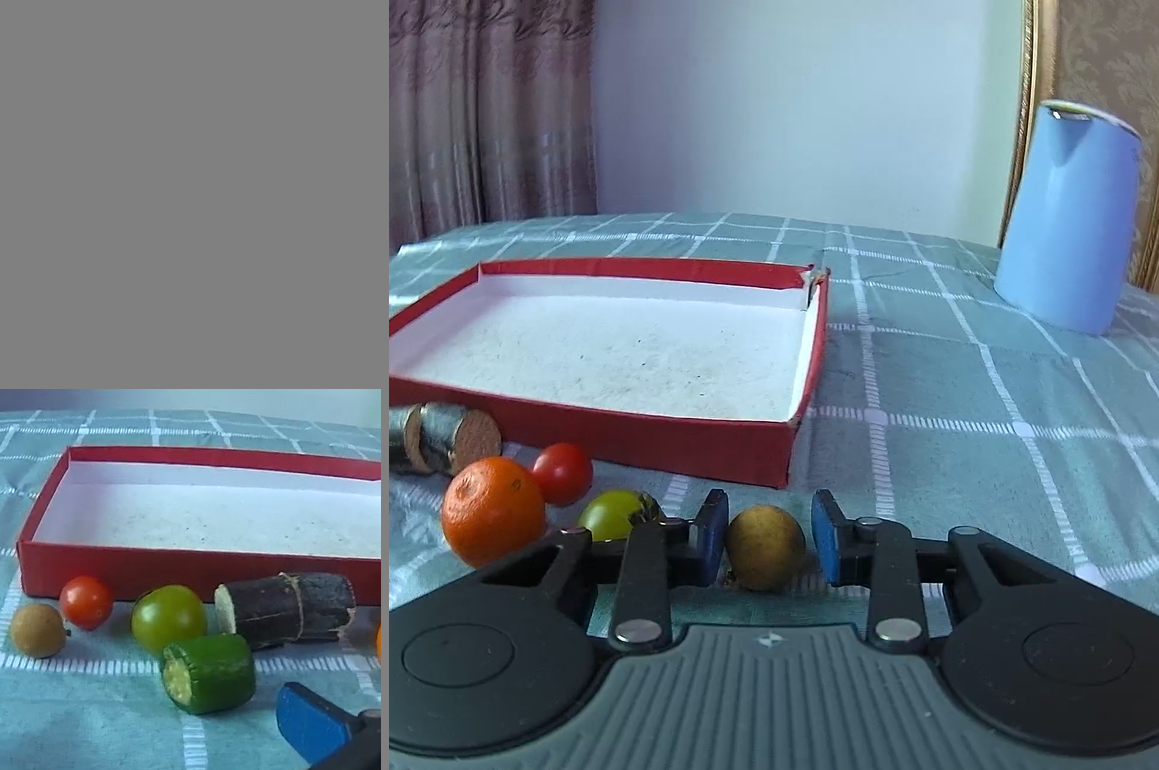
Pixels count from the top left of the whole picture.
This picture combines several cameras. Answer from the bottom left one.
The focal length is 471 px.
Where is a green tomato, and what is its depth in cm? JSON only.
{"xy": [168, 618], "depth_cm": 20.8}
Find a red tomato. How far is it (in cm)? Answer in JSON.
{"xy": [86, 601], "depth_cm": 23.1}
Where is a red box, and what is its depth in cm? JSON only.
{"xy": [261, 569], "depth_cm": 23.9}
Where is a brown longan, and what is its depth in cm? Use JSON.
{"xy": [38, 631], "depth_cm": 21.0}
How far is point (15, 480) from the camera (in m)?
0.423
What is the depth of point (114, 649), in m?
0.224
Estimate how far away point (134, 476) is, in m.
0.412
